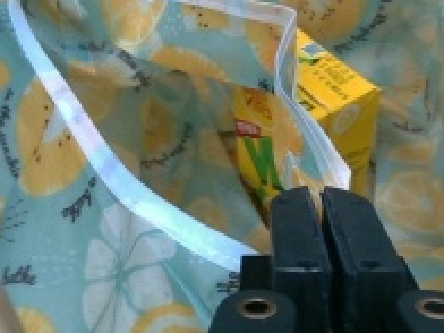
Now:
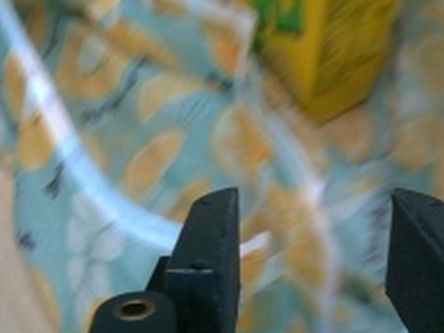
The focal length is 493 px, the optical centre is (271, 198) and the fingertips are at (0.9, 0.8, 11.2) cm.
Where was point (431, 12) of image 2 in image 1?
[403, 153]
